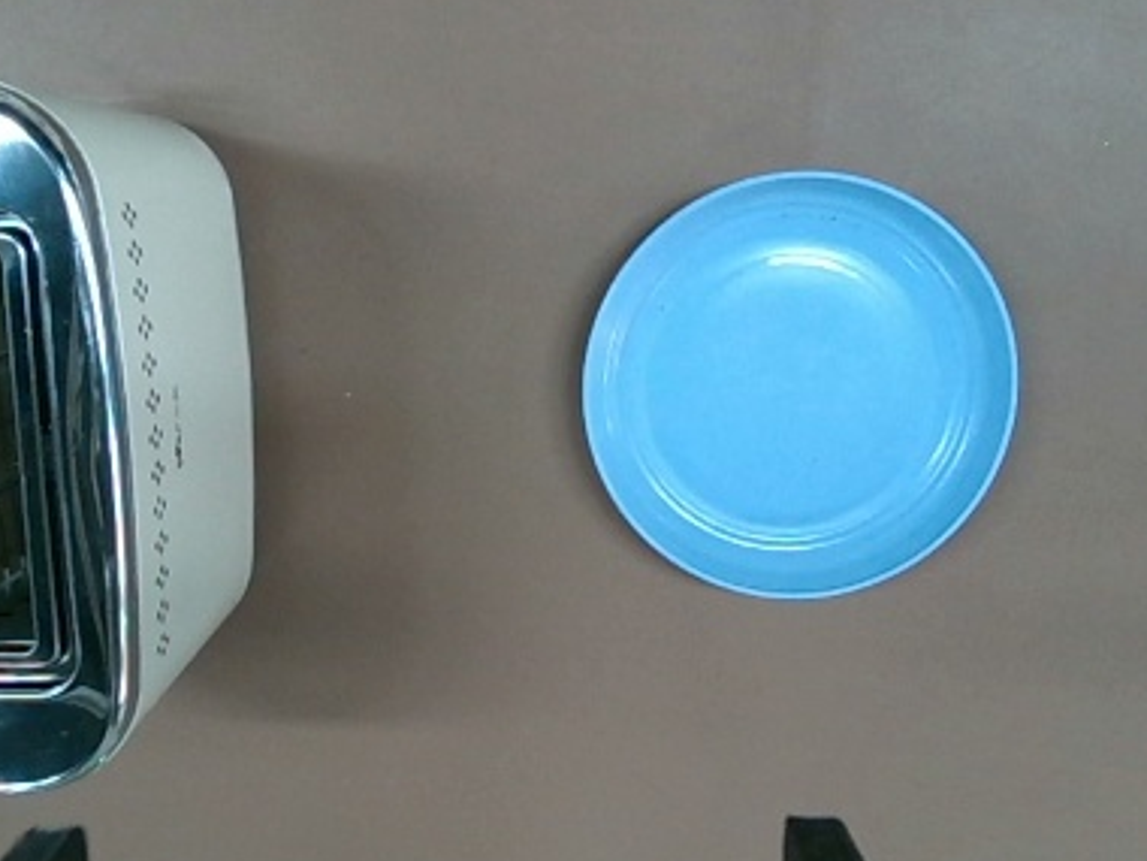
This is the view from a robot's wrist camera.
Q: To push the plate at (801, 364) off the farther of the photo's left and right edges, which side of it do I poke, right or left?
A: Right
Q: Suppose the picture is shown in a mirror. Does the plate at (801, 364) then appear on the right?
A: No
